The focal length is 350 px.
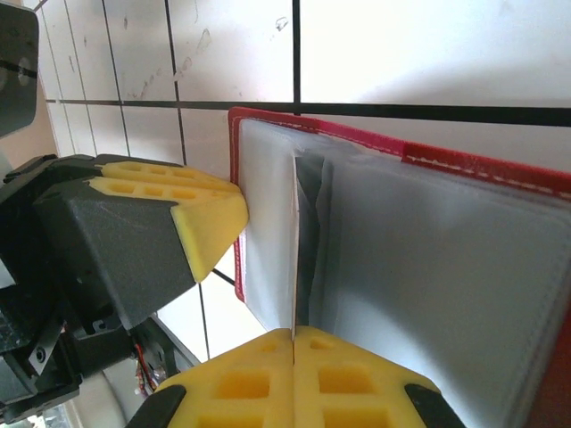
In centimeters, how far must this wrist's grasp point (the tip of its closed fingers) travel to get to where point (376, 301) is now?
3.4

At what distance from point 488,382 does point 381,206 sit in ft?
0.174

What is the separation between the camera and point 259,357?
74 mm

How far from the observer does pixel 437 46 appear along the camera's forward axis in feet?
0.300

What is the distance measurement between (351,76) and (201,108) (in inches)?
3.93

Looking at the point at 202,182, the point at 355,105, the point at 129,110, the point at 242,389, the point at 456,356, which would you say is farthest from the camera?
the point at 129,110

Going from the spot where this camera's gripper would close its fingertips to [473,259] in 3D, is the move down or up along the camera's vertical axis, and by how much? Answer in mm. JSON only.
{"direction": "up", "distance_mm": 24}

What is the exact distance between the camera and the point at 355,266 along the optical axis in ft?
0.383

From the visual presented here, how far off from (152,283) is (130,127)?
177 mm

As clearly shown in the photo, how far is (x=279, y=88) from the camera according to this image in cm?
13.9

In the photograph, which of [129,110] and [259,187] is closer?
[259,187]

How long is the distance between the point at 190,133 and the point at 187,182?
56mm

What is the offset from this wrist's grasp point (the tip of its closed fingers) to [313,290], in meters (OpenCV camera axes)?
(0.009, -0.007, 0.039)

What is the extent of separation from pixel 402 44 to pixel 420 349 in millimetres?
88

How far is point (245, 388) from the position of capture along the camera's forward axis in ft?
0.234

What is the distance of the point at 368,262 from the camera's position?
112 mm

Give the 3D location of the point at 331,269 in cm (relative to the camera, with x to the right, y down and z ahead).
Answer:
(1.7, 1.9, 12.7)

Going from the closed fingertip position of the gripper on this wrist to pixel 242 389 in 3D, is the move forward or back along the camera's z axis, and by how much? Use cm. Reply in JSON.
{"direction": "back", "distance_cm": 2.2}

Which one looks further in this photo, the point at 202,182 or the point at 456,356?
the point at 202,182

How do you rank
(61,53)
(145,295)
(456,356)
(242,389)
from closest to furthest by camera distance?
(242,389) < (456,356) < (145,295) < (61,53)

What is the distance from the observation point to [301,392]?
0.060 metres

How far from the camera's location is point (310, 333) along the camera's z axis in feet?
0.278

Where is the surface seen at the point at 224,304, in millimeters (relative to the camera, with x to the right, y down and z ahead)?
(-39, 56, 226)

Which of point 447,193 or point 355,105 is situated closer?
point 447,193

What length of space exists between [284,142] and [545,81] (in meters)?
0.078

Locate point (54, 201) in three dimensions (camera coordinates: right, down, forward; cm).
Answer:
(-8.0, -0.5, 12.1)

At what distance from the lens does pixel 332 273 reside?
0.416 feet
